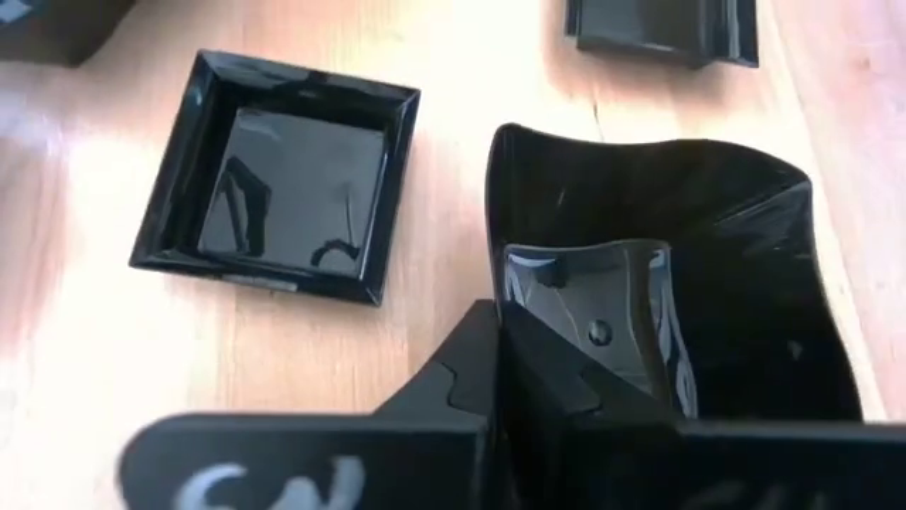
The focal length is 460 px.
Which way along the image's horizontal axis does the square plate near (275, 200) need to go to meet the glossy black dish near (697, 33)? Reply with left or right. right
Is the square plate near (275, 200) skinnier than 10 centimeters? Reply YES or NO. YES
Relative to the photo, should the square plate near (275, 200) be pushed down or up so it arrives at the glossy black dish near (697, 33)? up
